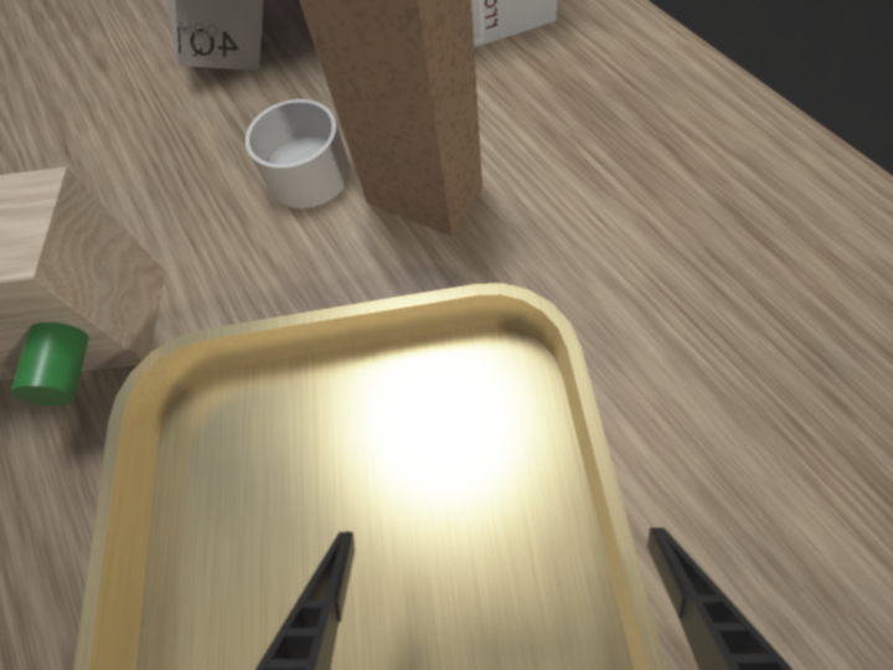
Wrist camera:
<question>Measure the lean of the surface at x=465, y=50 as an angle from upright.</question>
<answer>around 0 degrees</answer>
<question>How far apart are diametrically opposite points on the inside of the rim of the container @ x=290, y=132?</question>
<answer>around 1.3 inches</answer>
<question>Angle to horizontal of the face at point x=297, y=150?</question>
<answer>around 0 degrees</answer>
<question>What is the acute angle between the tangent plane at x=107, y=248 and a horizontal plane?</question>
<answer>around 90 degrees</answer>
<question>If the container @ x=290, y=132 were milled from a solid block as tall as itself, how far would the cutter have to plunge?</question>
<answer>around 0.7 inches</answer>
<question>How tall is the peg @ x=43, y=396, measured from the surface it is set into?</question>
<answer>around 0.8 inches</answer>
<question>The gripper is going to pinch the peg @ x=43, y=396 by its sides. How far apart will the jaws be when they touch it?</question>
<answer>around 0.7 inches</answer>
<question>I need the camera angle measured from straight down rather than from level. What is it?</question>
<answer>around 27 degrees</answer>
